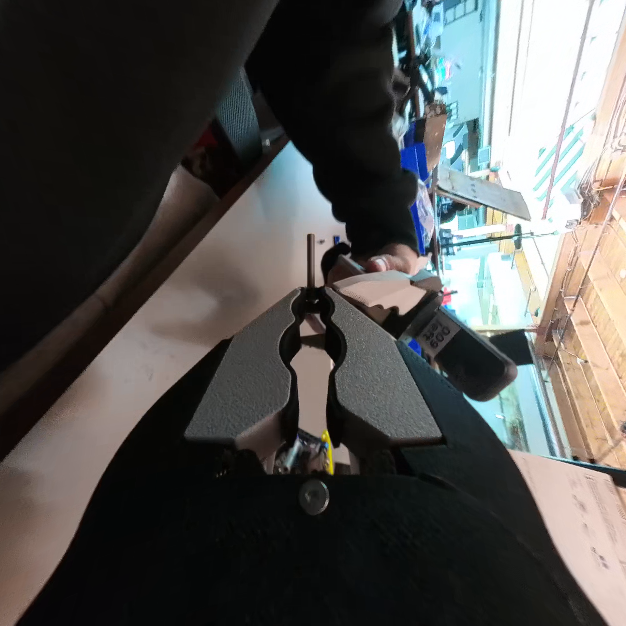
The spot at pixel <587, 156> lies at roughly 407.3cm from the camera.
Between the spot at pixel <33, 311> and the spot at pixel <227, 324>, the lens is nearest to the spot at pixel <33, 311>.
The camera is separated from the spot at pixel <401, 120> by 76.0cm.
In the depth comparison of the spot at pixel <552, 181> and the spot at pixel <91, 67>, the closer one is the spot at pixel <91, 67>.
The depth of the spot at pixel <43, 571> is 12.4cm.
